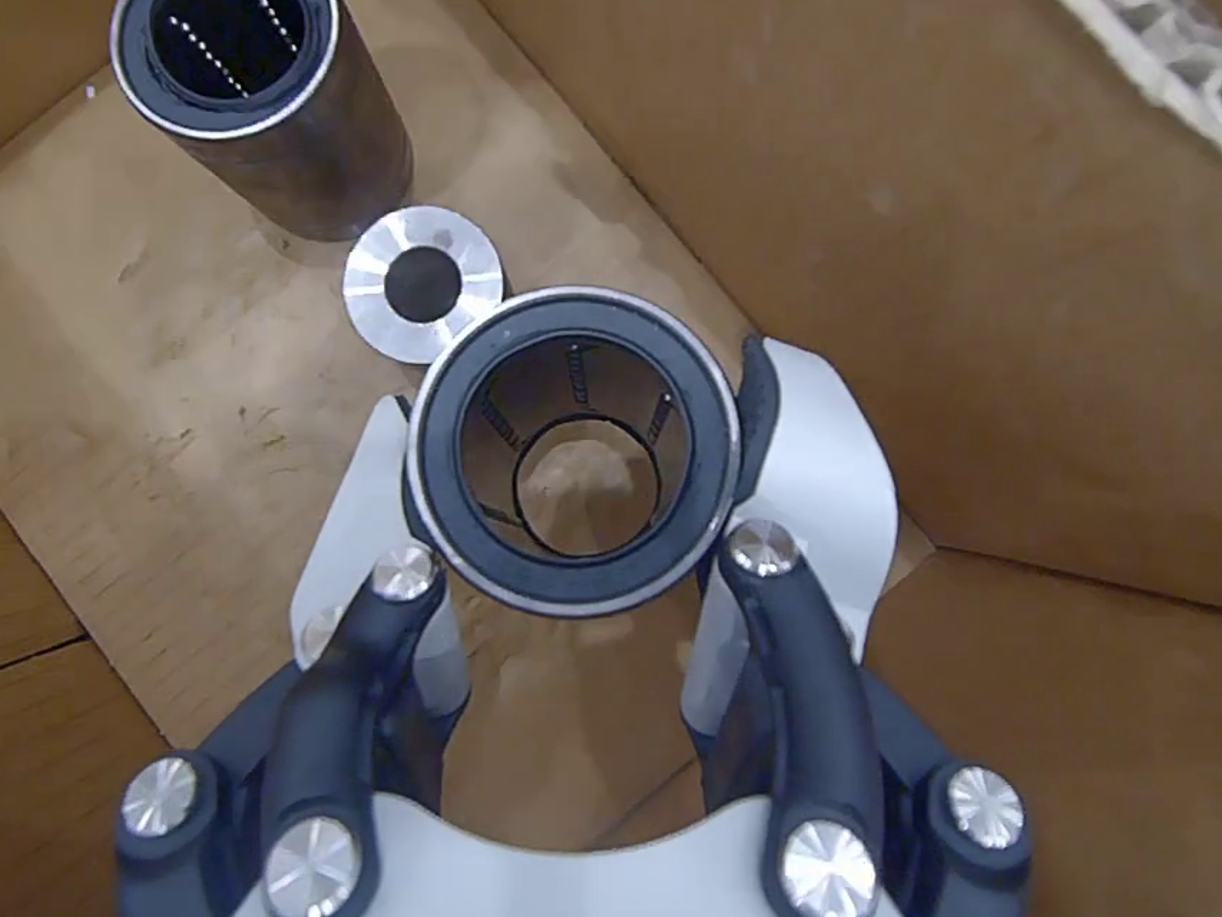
Input: How much distance lies between the black cylindrical bearing located at (557, 363) and the hollow black-and-metal cylinder located at (239, 52), point to point? A rough figure will do.
Output: 13 cm
Input: What's the camera's distance to the hollow black-and-metal cylinder located at (239, 52)? A rough figure will do.
Output: 16 cm
Input: Measured side to side, is the black cylindrical bearing located at (557, 363) larger than 7 cm?
Output: No
